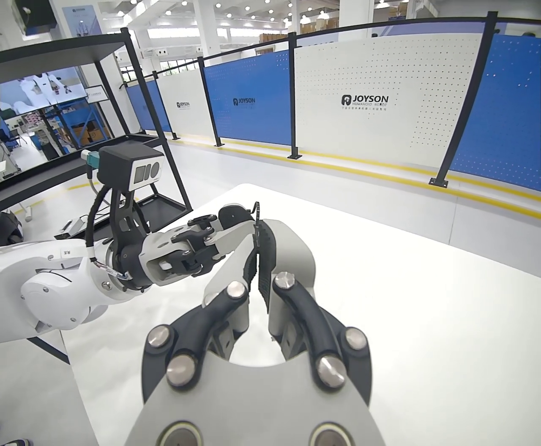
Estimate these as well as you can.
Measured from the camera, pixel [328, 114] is 2.23 m away.
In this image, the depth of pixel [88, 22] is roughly 2.94 m.
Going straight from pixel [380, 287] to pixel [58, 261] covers 0.45 m.
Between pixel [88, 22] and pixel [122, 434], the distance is 5.31 m.
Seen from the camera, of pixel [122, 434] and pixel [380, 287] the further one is pixel [380, 287].
